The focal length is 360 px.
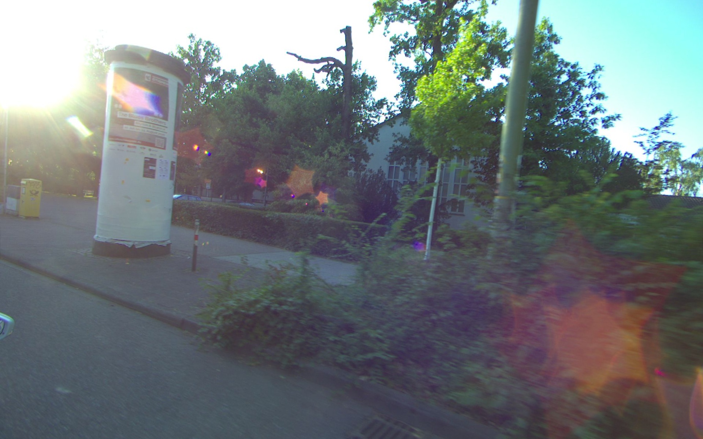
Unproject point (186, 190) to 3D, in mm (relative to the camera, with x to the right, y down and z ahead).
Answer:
(-22519, -5099, 48965)

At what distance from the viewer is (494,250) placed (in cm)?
428

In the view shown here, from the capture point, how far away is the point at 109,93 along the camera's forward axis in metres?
7.46

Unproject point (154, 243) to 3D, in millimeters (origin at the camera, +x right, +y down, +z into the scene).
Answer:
(-4313, 289, 7841)

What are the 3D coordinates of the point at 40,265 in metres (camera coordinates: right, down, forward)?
(-5.48, 0.61, 6.33)

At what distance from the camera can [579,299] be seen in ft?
8.25

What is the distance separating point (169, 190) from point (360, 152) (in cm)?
1327

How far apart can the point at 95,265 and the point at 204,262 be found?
1934 millimetres

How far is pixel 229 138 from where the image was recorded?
65.7 feet

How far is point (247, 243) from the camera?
39.7 ft

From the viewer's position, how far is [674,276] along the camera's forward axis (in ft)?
9.77

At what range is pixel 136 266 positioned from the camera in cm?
701

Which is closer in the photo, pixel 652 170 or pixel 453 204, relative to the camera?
pixel 652 170

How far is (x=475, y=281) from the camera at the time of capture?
13.4 ft

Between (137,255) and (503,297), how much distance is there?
23.8 feet

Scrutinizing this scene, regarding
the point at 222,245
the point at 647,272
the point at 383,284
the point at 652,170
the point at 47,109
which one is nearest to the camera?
the point at 647,272

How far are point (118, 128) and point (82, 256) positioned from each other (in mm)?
2625

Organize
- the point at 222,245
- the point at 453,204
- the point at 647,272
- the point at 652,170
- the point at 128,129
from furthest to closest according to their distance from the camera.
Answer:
the point at 453,204 → the point at 652,170 → the point at 222,245 → the point at 128,129 → the point at 647,272

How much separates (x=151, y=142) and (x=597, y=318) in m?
8.14

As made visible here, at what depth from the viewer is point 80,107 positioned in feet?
82.6

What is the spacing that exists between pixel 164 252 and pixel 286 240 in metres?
4.36

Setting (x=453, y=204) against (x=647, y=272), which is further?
(x=453, y=204)
